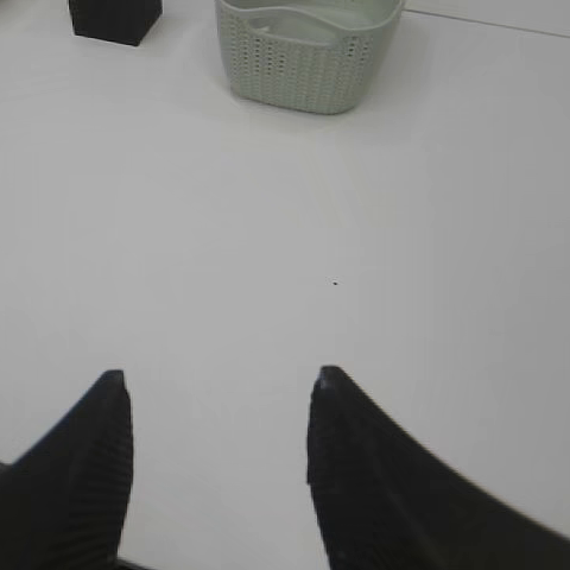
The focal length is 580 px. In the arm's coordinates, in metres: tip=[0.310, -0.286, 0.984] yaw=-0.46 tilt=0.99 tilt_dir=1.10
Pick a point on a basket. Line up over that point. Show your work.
Basket: at (306, 54)
Spot straight below the gripper: (205, 539)
Gap right in the picture ≈ 0.082 m
Gap up in the picture ≈ 0.346 m
Picture right, in the arm's axes = (cos(yaw), sin(yaw)) = (cos(-0.46), sin(-0.46)) = (0.896, -0.444)
Picture up, in the arm's axes = (-sin(yaw), cos(yaw)) = (0.444, 0.896)
Move = gap right × picture right + gap up × picture up = 0.082 × (0.896, -0.444) + 0.346 × (0.444, 0.896) = (0.227, 0.274) m
New position = tip + move = (0.310, -0.286) + (0.227, 0.274) = (0.537, -0.012) m
Distance to move = √(0.227² + 0.274²) = 0.356 m
Already lined up (within 0.02 m)? 0.356 ≥ 0.02, so no
